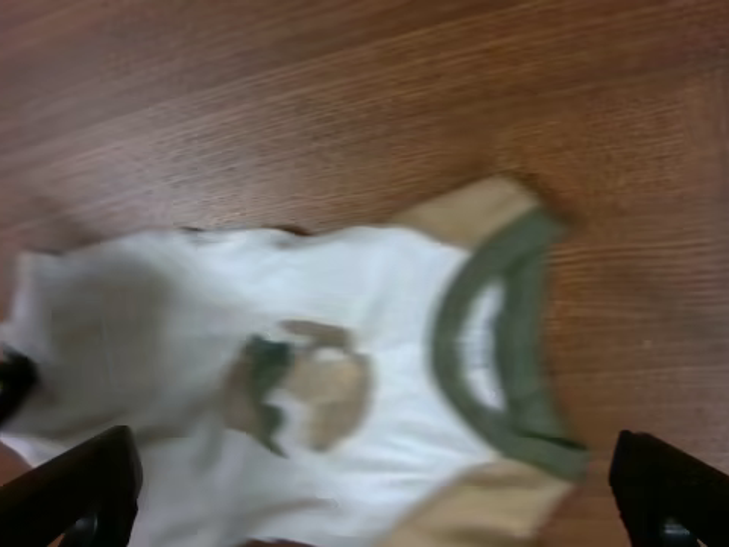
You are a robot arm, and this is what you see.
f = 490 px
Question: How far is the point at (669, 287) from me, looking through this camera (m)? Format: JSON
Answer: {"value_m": 0.215}

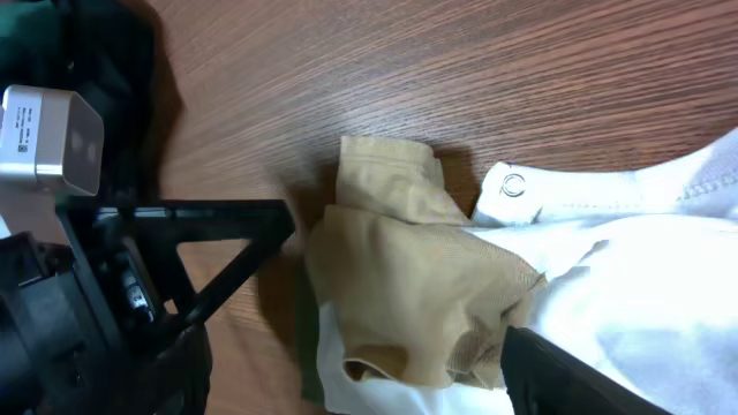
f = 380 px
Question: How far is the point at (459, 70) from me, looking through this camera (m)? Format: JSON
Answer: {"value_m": 0.172}

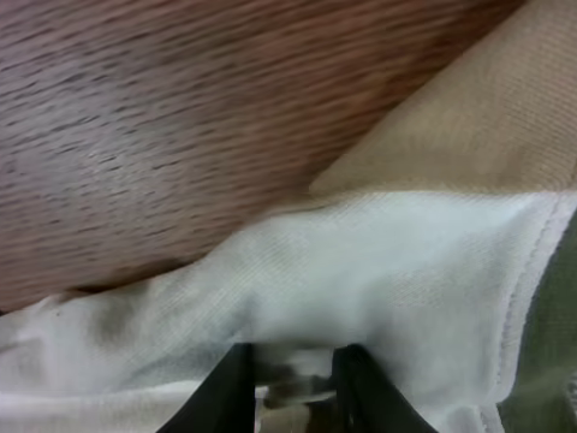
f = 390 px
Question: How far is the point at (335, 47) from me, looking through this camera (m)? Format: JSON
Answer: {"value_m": 0.079}

